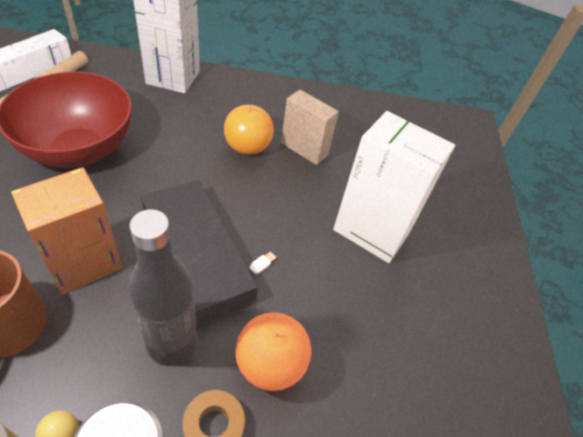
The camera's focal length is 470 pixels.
**Question:** How much distance separates the camera from the bowl at column 66, row 118, in centimetres?
**Answer:** 76.0 centimetres or so.

**Question:** The box at column 69, row 229 closer than 70 centimetres to the lens?
**Answer:** Yes

**Question:** distance the box at column 69, row 229 and the bowl at column 66, row 118
I need it in centimetres.
**Answer:** Approximately 33.3 centimetres.

